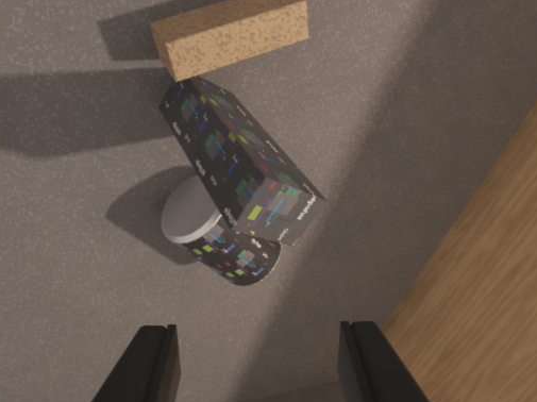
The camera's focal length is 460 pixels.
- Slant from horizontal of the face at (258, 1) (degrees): 90
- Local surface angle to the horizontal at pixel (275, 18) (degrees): 0
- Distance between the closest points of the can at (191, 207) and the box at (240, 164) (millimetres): 32
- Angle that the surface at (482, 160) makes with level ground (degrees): 0
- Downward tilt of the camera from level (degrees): 45
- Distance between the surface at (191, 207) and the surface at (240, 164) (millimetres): 145
